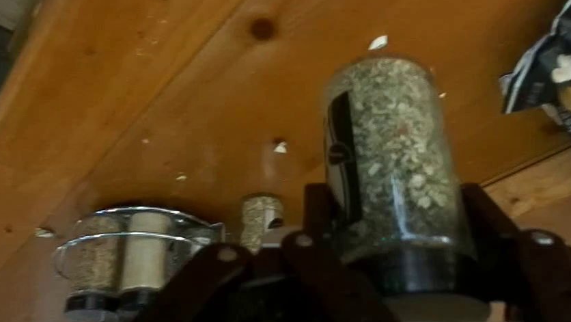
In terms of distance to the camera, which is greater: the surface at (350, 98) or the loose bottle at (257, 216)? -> loose bottle at (257, 216)
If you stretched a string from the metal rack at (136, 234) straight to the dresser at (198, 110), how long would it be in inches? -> 5.6
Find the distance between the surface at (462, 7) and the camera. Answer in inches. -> 11.8
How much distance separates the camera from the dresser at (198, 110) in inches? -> 15.0
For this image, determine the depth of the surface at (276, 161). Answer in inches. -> 17.5
